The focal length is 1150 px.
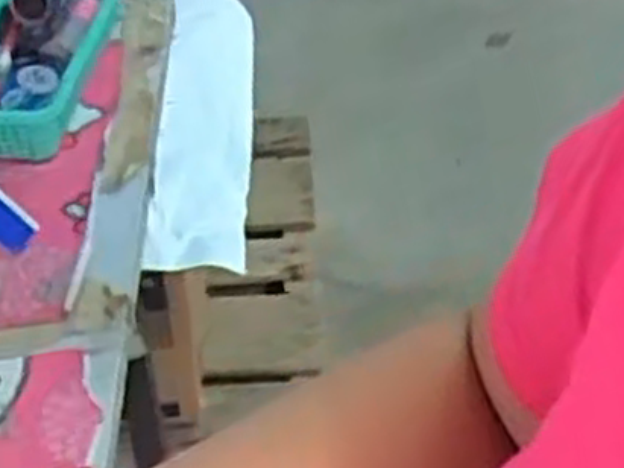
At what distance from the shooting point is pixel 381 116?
2.007 m

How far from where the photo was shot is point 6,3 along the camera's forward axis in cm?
88.9

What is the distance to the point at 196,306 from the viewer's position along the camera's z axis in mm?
1533

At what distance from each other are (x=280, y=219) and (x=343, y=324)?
186 mm

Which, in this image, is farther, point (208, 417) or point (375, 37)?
point (375, 37)

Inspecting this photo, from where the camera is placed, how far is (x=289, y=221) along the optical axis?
5.577 ft

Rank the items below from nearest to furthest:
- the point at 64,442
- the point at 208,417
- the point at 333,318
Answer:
the point at 64,442 < the point at 208,417 < the point at 333,318

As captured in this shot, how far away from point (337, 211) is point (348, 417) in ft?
4.415

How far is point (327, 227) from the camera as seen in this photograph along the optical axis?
1.732m

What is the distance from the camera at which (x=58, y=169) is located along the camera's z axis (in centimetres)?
82.1

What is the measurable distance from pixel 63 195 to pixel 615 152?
21.10 inches

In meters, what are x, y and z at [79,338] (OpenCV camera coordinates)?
(-0.141, 0.063, 0.702)

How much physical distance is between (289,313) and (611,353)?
1.297 metres

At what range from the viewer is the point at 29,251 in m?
0.752

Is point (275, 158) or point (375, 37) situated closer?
point (275, 158)

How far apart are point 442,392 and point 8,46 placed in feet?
1.807

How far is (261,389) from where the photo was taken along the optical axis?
1.476 metres

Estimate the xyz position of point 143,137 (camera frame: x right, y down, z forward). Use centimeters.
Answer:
(-12.4, -7.1, 84.7)

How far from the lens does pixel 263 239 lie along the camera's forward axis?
5.464 ft

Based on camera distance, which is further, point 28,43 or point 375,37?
point 375,37

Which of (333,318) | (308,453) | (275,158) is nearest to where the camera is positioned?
(308,453)

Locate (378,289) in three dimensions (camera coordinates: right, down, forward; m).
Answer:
(0.102, 0.084, 1.739)

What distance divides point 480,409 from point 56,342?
13.50 inches
